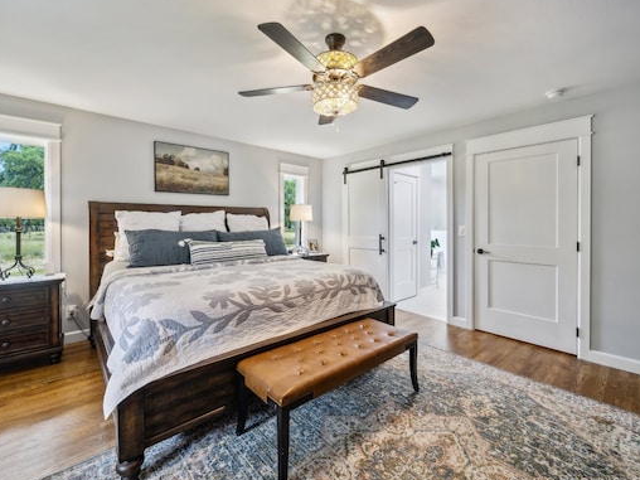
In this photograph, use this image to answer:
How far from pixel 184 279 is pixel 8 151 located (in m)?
2.27

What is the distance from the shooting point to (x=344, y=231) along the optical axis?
488cm

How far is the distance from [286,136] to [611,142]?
335cm

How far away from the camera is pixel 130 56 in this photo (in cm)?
207

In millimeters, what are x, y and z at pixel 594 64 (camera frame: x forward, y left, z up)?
(2010, -1992, 1274)

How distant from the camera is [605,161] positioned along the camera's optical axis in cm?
243

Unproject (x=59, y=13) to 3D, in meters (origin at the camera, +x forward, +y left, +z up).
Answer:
(1.66, 1.43, 1.25)

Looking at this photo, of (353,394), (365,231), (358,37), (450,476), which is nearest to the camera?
(450,476)

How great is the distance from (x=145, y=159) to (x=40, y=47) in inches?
61.1

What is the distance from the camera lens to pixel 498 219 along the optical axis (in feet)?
10.2

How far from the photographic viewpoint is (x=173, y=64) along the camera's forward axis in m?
2.17

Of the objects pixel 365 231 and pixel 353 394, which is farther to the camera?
pixel 365 231

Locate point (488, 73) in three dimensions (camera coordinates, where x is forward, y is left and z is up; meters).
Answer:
(2.19, -1.31, 1.29)

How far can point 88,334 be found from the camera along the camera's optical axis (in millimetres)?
3166

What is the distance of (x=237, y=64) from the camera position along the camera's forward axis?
7.02 ft

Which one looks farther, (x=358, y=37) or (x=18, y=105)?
(x=18, y=105)

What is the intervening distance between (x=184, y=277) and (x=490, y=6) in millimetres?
2576

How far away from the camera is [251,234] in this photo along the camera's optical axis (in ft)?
10.8

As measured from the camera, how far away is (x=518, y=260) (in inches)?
118

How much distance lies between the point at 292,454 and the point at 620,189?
10.5 feet

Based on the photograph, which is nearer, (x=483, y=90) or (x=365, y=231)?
(x=483, y=90)

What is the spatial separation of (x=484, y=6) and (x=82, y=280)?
407cm

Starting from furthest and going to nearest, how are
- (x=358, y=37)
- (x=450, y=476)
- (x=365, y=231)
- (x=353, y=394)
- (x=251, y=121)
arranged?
(x=365, y=231) → (x=251, y=121) → (x=353, y=394) → (x=358, y=37) → (x=450, y=476)
